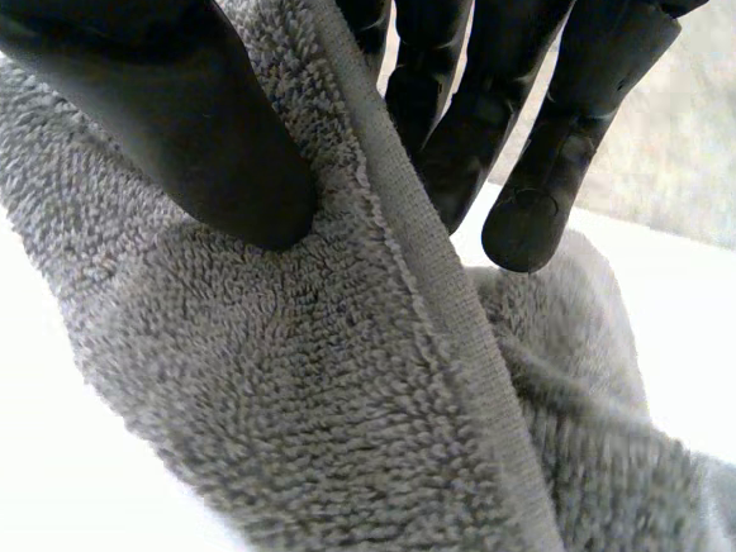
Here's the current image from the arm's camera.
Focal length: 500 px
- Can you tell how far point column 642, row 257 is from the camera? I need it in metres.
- 0.511 metres
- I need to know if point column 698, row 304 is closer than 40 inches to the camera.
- yep
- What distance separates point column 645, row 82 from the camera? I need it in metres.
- 0.534 metres
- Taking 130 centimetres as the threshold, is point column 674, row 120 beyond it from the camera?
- nope
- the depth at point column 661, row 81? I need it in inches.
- 20.8 inches
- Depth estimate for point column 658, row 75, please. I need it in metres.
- 0.527 metres
